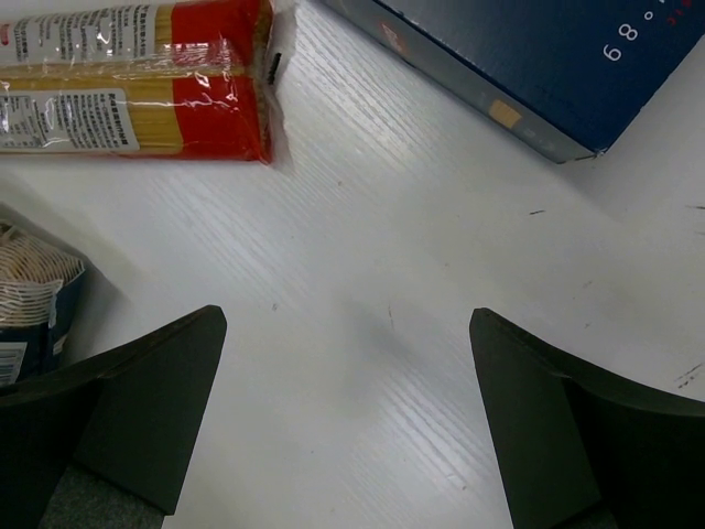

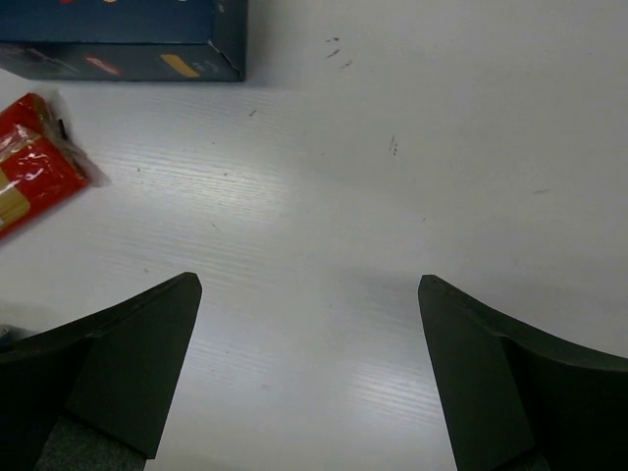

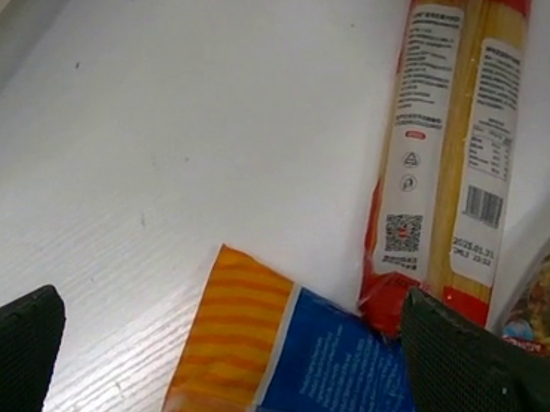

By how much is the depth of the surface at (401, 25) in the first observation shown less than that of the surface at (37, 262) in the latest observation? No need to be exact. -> 20cm
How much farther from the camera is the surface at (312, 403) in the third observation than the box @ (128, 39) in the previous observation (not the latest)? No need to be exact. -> 5cm
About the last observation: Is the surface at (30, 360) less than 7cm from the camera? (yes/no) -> no
